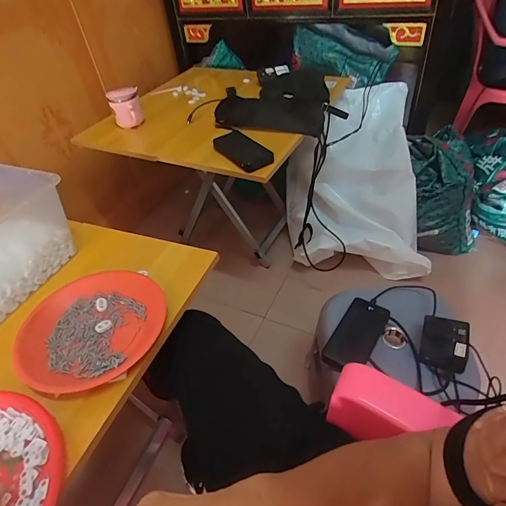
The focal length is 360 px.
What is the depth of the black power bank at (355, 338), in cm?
69.4
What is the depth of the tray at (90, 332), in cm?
50.7
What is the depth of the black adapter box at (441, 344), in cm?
64.3
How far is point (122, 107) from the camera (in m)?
0.953
